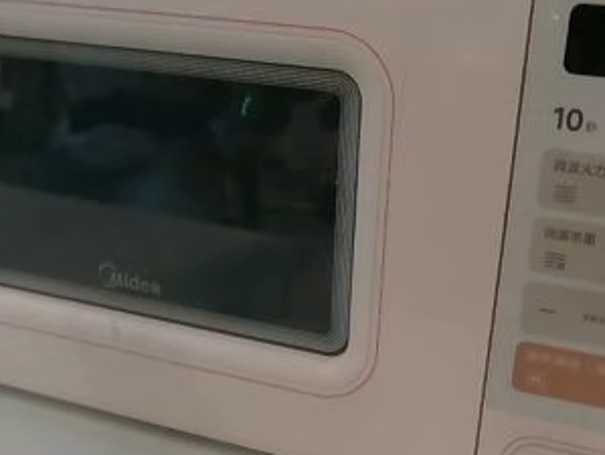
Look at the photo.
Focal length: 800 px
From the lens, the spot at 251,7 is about 32.4 centimeters away.
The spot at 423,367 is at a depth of 33.5 centimeters.
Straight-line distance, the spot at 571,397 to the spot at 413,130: 12.5 centimeters.
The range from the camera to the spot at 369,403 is 35.2 centimeters.
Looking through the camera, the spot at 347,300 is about 34.6 centimeters away.
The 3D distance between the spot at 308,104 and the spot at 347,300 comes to 8.4 centimeters.
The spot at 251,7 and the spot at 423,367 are 16.2 centimeters apart.
